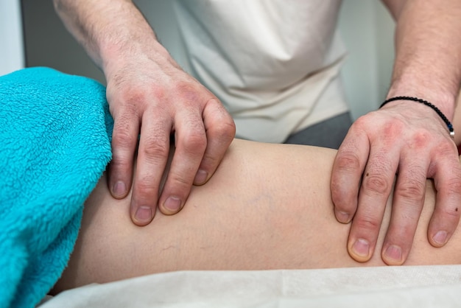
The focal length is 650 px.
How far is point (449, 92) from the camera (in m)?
0.642
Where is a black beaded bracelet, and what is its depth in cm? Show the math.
Location: (426, 104)
Endpoints: (386, 99), (452, 124)
Span in the image = sqrt((452 - 386)**2 + (124 - 99)**2) = 71 px
Actual span ~ 6.5 cm
Depth = focal length * actual span / span in the image = 650 * 6.5 / 71 = 59.5 cm
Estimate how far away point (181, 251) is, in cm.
48.4
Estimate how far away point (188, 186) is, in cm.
49.7
